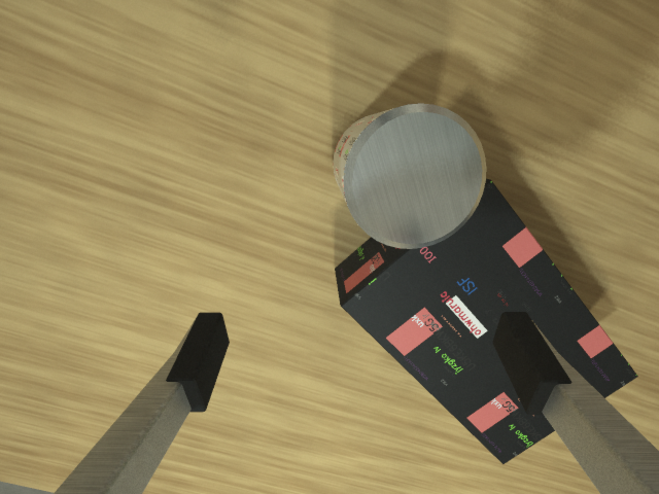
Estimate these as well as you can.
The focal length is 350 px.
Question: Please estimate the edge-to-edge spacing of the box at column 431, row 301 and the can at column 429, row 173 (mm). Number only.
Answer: 5

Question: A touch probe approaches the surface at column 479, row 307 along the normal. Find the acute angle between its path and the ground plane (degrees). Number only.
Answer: 90

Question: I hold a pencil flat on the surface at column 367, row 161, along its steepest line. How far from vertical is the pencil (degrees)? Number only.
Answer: 90

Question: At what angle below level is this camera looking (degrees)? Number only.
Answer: 72

